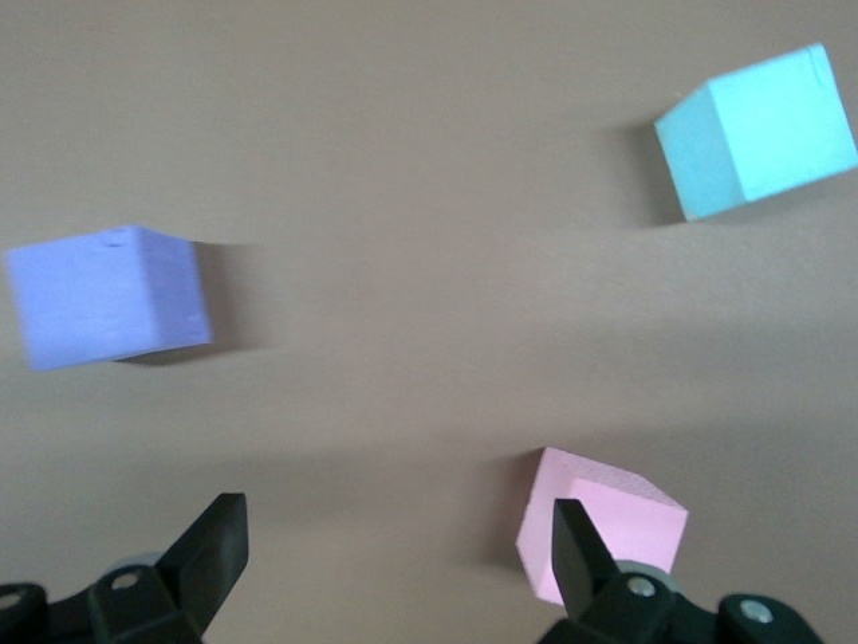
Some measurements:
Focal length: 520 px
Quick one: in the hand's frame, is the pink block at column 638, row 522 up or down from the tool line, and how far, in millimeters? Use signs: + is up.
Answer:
-38
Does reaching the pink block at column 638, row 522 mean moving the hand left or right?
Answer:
right
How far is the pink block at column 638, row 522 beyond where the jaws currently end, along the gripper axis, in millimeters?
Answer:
80
